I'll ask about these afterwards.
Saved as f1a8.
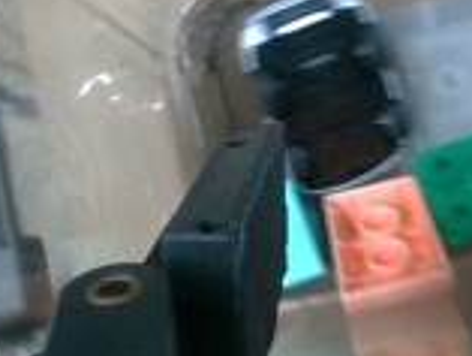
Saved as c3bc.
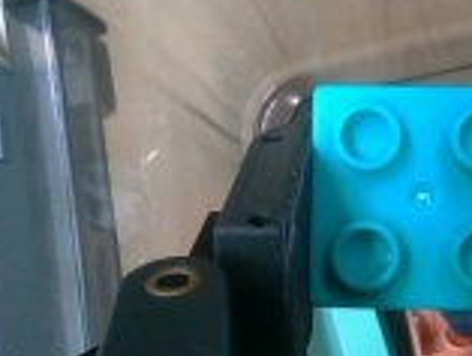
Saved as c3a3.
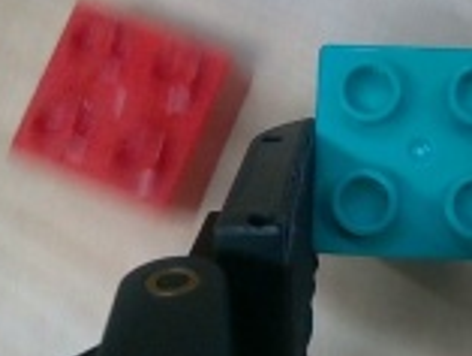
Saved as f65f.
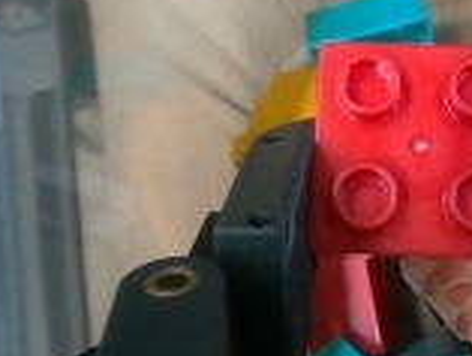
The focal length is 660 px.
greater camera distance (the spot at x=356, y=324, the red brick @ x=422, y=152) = spot at x=356, y=324
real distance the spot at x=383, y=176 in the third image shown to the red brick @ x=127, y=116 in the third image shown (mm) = 51
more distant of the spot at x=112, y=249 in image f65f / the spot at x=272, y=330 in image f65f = spot at x=112, y=249 in image f65f
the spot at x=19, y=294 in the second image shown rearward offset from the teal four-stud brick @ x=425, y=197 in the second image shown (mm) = 48
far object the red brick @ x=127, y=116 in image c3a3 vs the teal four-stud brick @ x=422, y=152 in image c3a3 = red brick
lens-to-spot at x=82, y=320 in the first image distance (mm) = 69
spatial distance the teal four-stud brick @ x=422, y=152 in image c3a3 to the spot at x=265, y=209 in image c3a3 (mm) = 29
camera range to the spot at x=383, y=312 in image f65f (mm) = 153
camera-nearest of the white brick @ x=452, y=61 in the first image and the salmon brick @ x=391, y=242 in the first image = salmon brick
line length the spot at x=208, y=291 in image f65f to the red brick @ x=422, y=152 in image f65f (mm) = 42
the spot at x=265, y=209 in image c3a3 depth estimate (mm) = 78
